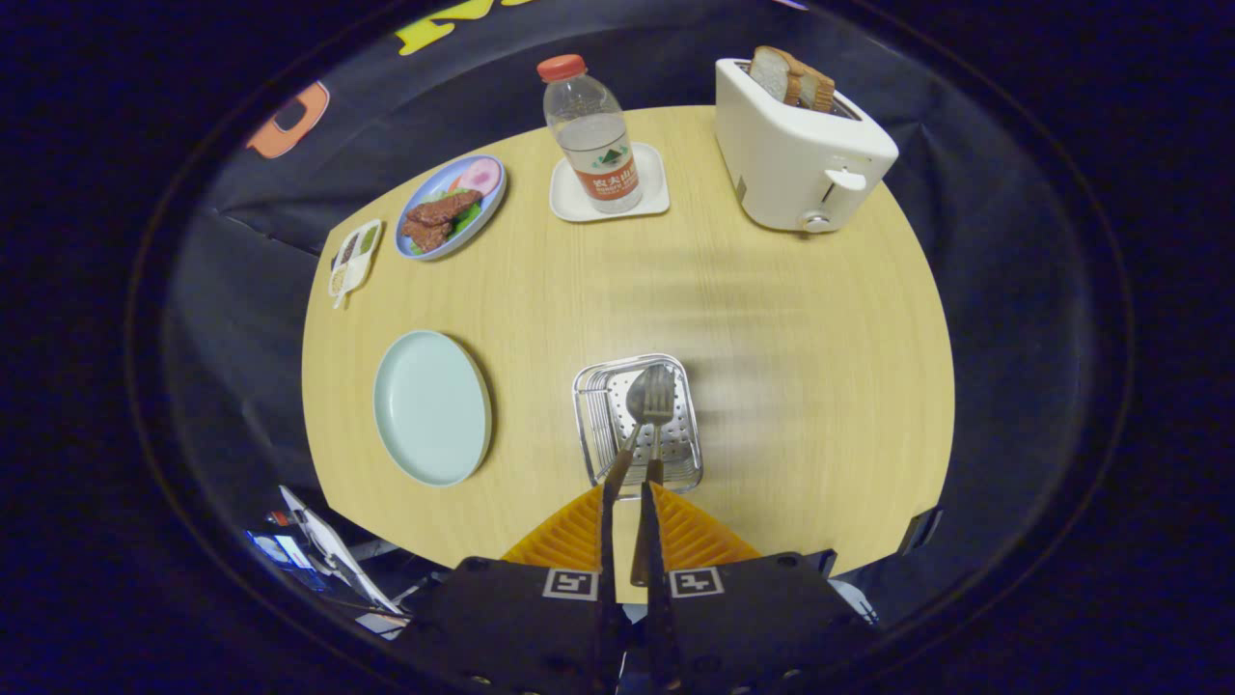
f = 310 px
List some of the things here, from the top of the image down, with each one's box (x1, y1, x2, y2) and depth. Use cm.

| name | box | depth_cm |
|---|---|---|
| white square plate | [549, 142, 670, 222] | 33.3 |
| blue plate | [391, 155, 507, 261] | 37.5 |
| brown cooked meat | [407, 190, 482, 227] | 33.3 |
| brown cooked meat | [399, 219, 453, 253] | 33.5 |
| light blue plate | [373, 330, 491, 486] | 32.6 |
| metal basket | [573, 354, 702, 500] | 29.6 |

